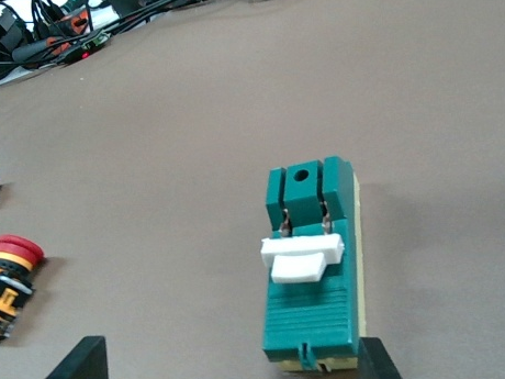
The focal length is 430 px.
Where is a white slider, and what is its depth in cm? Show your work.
Position in the image: (300, 258)
Endpoints: (263, 262), (341, 256)
Span in the image = √((341 - 263)² + (262 - 256)²) = 78 px
Real span ≈ 3.8 cm
Distance = focal length · real span / span in the image = 430 · 3.8 / 78 = 20.9 cm
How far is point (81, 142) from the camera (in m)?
0.475
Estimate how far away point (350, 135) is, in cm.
31.0
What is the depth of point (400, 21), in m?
0.382
